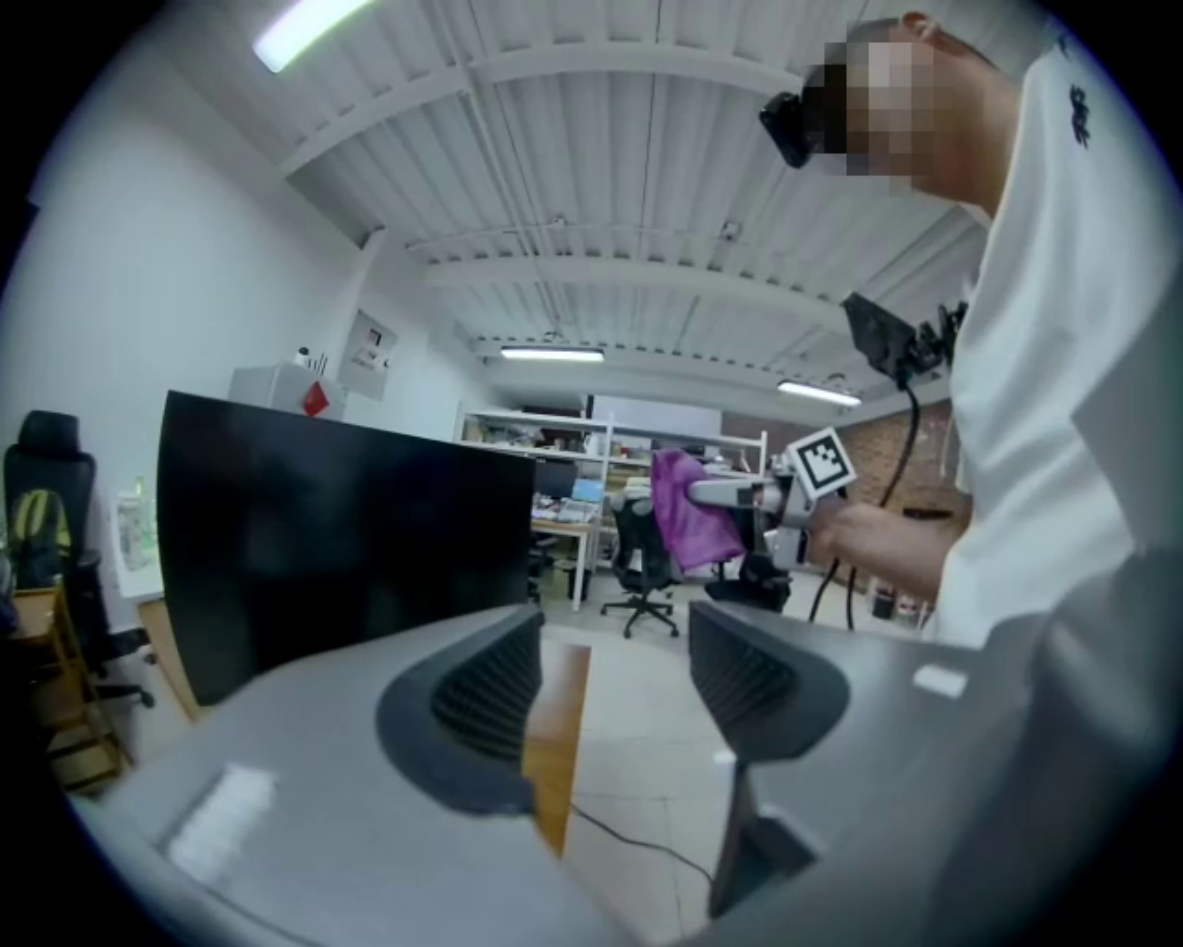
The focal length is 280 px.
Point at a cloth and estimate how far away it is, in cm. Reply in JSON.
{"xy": [694, 509], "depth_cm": 30.4}
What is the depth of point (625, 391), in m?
3.564
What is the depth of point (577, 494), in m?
2.556
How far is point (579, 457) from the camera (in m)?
3.017
